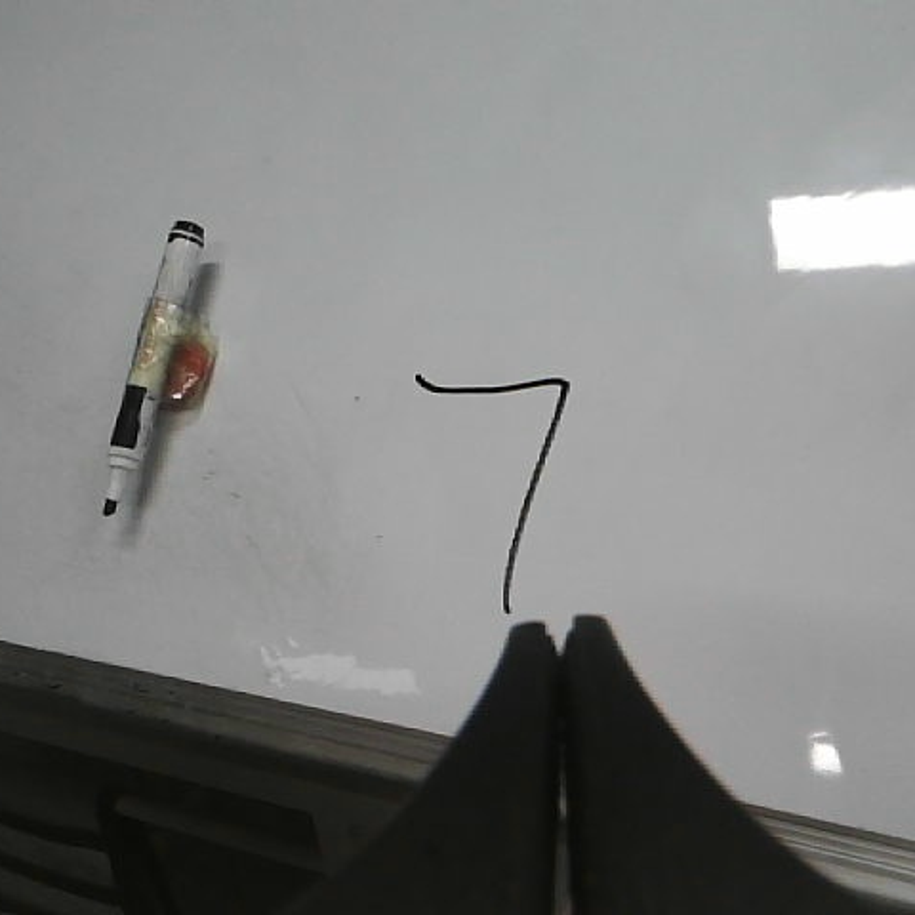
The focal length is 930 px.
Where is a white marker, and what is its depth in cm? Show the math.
Pixel: (183, 246)
Edge pixels: (106, 515), (192, 221)
Size in pixels = √((192 - 106)² + (515 - 221)²) = 306 px
Actual size ≈ 13.7 cm
Distance from the camera = focal length · actual size / size in pixels = 930 · 13.7 / 306 = 41.6 cm
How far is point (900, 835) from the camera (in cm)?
28.1
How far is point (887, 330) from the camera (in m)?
0.324
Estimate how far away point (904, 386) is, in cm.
31.7
